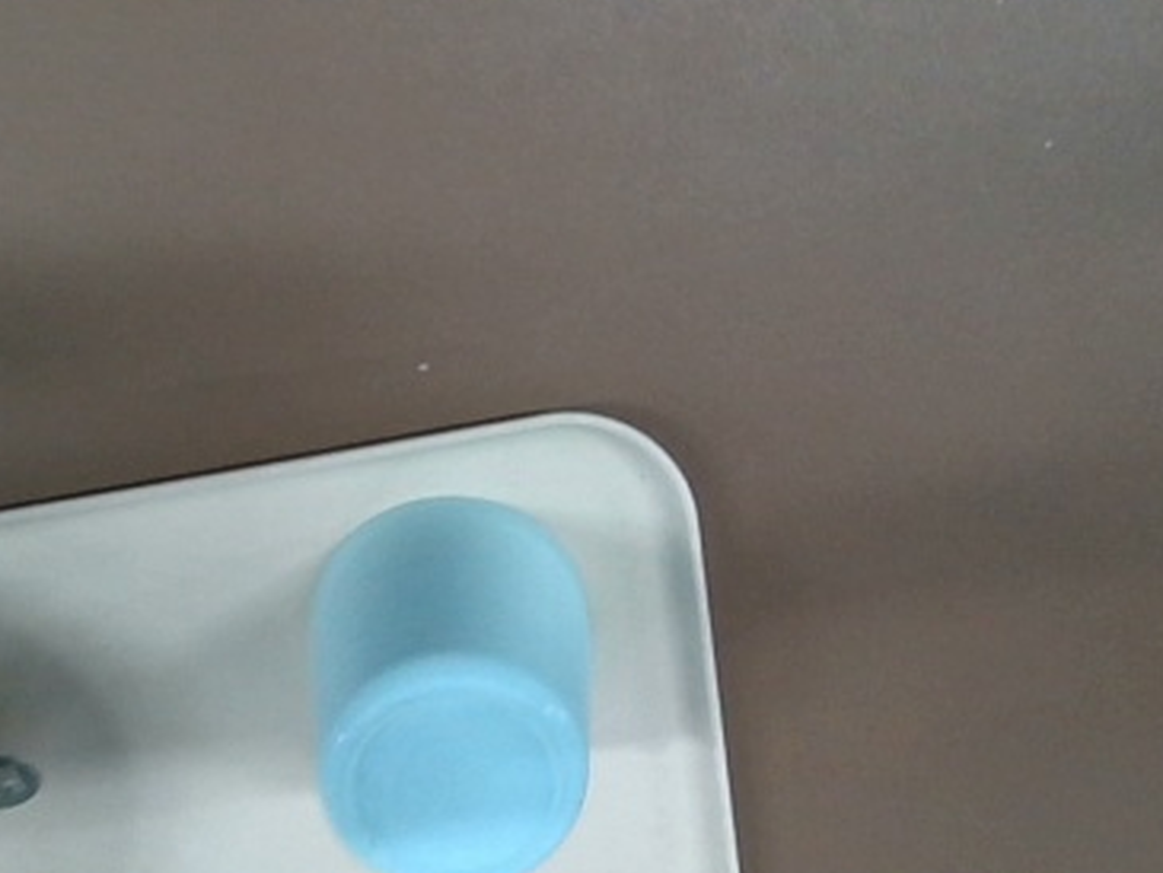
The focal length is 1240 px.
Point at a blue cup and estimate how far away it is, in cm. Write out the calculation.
Location: (454, 610)
Endpoints: (317, 694), (587, 694)
Apparent size = 587 - 317 = 270 px
Physical size ~ 5.8 cm
Depth = focal length * physical size / apparent size = 1240 * 5.8 / 270 = 26.6 cm
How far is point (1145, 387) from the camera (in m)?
0.330
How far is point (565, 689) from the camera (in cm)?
26.6
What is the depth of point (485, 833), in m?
0.259
